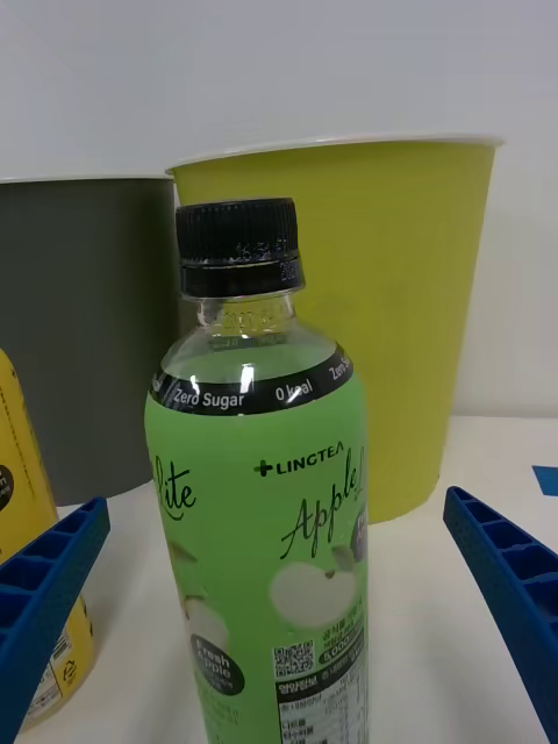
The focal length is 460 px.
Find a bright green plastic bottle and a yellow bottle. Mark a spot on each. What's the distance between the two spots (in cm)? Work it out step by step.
Bright green plastic bottle: at (258, 546), depth ≈ 11.1 cm
Yellow bottle: at (18, 512), depth ≈ 17.3 cm
Offset across the image ≈ 9.5 cm
Depth offset = 17.3 - 11.1 = 6.2 cm
Straight-line distance = √(offset across the image² + depth offset²) = √(9.5² + 6.2²) = 11.3 cm
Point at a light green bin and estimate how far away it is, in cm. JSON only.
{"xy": [394, 302], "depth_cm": 23.8}
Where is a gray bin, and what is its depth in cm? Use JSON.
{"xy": [81, 336], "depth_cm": 30.1}
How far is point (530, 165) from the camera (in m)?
0.34
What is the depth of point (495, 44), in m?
0.32
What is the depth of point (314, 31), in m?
0.33
